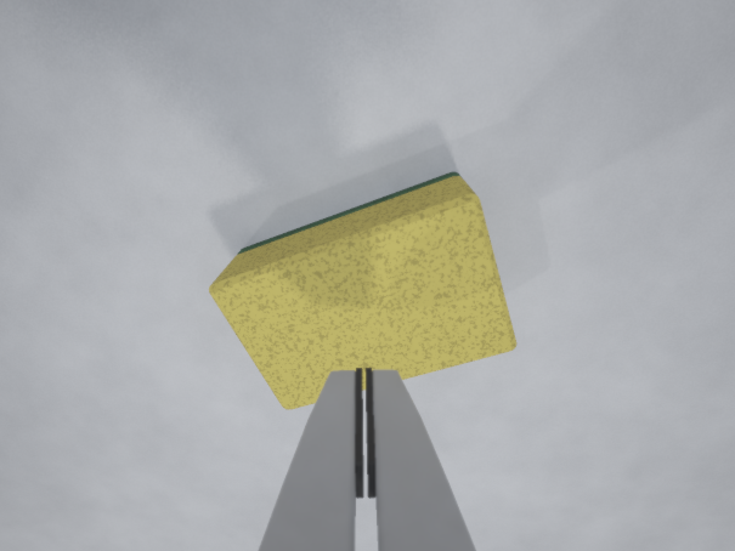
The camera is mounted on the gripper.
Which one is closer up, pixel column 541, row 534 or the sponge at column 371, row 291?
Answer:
The sponge at column 371, row 291
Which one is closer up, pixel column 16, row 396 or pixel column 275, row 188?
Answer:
Pixel column 275, row 188
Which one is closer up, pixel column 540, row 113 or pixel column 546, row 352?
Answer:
Pixel column 540, row 113
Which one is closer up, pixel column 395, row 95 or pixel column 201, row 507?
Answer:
Pixel column 395, row 95
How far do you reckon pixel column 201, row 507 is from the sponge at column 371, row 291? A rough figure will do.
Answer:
Around 21 centimetres
